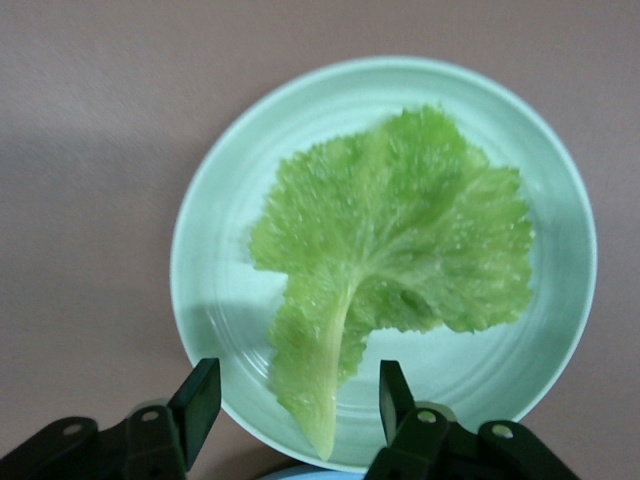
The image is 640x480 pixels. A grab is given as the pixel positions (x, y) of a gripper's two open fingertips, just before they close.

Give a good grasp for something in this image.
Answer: [[231, 117], [276, 163]]

